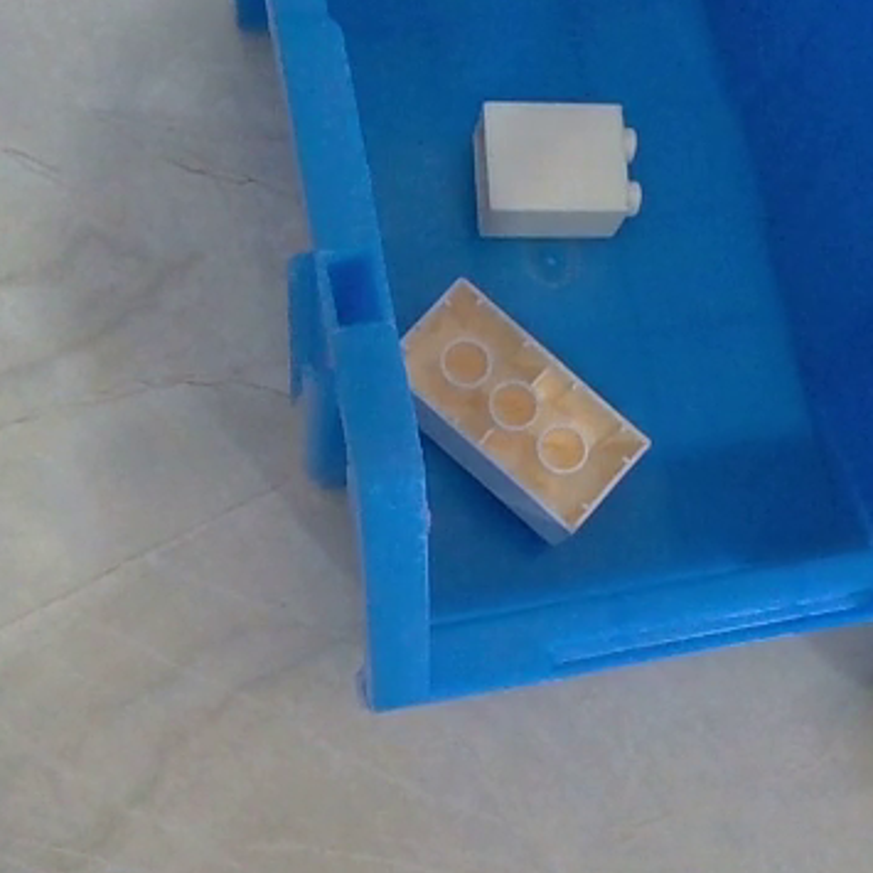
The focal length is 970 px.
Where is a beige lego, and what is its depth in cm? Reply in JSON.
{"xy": [505, 409], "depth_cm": 24.1}
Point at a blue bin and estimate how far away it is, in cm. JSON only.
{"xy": [866, 316], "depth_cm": 23.9}
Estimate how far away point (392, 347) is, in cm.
15.1
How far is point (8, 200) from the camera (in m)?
0.267
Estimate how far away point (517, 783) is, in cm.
25.4
